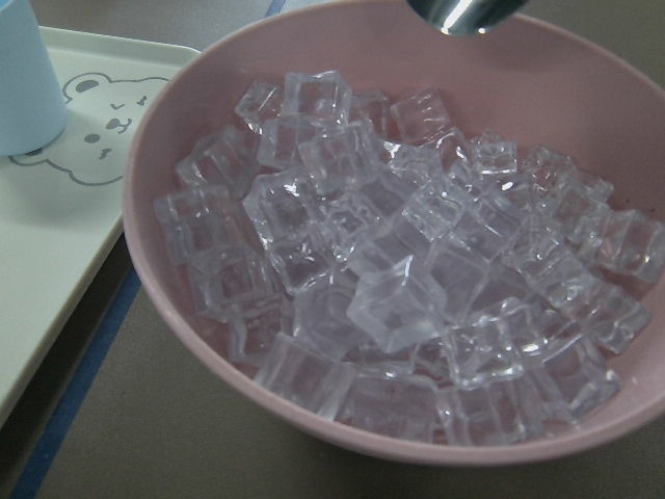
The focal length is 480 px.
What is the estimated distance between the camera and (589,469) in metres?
0.20

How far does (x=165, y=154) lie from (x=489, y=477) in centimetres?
17.9

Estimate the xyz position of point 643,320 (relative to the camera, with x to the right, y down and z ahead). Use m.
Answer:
(0.104, 0.023, 0.161)

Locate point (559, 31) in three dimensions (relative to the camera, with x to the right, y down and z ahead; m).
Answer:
(0.095, -0.092, 0.202)

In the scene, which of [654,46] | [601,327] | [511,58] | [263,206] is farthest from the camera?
[654,46]

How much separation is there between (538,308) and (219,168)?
131 mm

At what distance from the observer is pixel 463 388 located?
0.485ft

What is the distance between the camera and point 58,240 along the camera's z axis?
0.26 metres

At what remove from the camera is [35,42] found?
26.2 centimetres

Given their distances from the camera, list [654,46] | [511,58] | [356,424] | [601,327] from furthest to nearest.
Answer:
[654,46] > [511,58] > [601,327] > [356,424]

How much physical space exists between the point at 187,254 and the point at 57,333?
0.315 ft

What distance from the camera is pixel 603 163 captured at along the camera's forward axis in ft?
0.67

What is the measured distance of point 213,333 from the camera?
6.26 inches

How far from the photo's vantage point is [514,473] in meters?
0.20

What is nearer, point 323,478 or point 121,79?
point 323,478

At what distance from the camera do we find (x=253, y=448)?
0.654 ft

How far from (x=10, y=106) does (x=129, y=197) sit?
0.558ft

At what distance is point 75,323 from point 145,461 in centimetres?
7.7

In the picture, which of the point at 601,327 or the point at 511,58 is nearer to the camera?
the point at 601,327

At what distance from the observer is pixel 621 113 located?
0.19 metres

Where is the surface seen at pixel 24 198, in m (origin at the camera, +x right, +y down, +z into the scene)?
(-0.176, -0.031, 0.275)

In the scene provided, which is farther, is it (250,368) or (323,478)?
(323,478)

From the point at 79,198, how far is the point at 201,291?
0.16m
